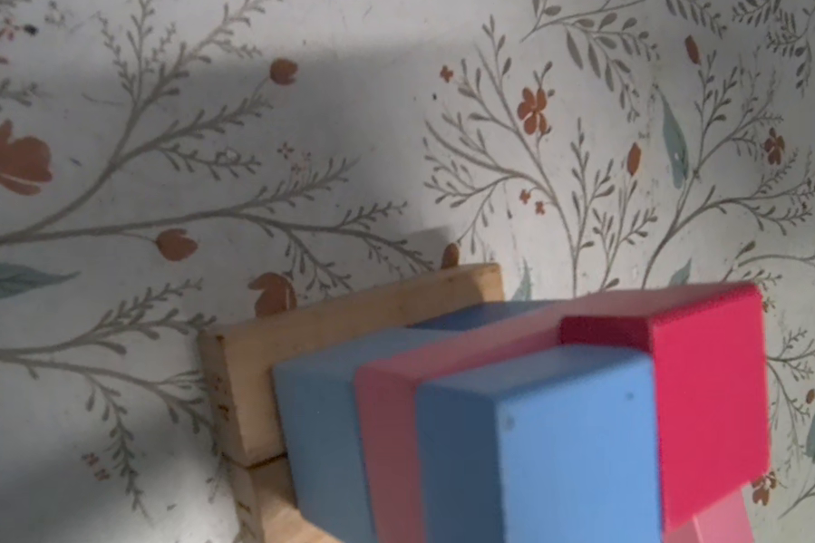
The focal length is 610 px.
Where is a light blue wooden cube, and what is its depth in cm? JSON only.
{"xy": [539, 429], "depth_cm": 7.2}
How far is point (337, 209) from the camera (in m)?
0.145
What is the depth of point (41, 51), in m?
0.112
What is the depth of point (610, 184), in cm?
19.4
